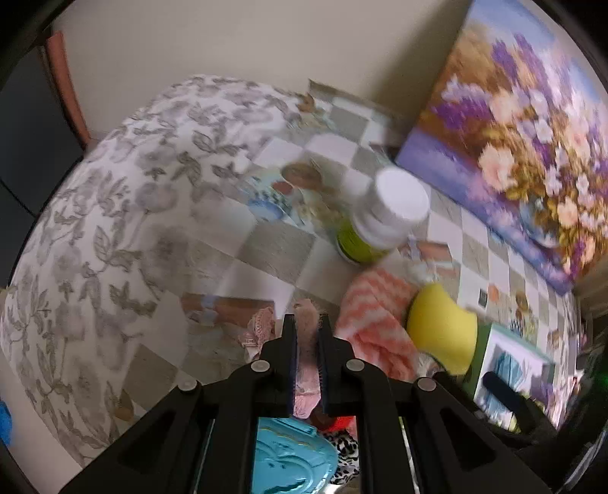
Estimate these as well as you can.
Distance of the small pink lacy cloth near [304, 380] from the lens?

11.3 cm

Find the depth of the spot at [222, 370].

18.7 cm

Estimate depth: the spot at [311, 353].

11.4 cm

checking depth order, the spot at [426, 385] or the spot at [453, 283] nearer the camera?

The spot at [426, 385]

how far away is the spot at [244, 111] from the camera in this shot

32.0 cm

